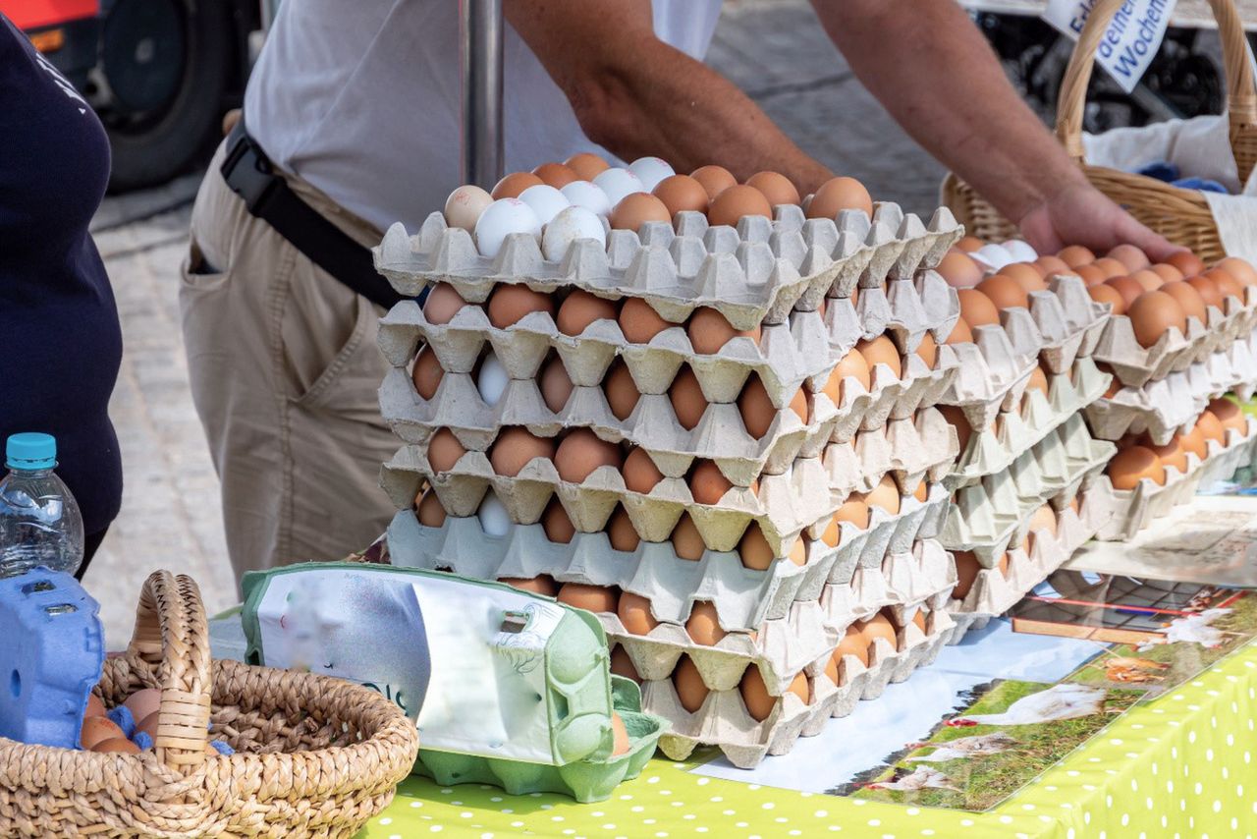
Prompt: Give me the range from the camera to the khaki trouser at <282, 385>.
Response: 2237 mm

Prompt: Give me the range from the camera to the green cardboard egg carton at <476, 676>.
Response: 1447 mm

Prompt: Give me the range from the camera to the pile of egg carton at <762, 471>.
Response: 1511 mm

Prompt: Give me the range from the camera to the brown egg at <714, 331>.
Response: 1476 mm

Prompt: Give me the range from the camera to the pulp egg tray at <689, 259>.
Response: 1493 mm

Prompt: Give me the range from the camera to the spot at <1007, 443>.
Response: 1763 mm

